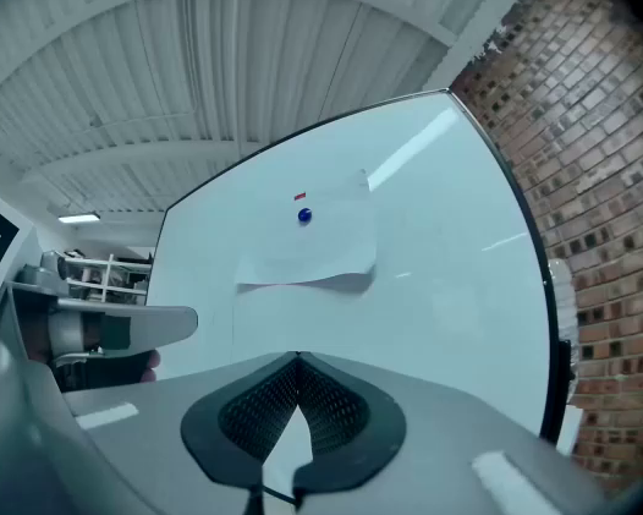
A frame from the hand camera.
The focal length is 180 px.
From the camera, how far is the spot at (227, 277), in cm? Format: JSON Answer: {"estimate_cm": 41.9}
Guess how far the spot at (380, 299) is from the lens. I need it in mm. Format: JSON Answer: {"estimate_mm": 277}
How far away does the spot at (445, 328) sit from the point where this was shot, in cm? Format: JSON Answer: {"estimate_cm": 23.1}
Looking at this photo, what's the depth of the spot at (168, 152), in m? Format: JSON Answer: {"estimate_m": 1.606}
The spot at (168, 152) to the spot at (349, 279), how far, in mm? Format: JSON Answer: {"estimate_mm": 2627}
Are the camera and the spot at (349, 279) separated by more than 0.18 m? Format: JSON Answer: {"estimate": true}
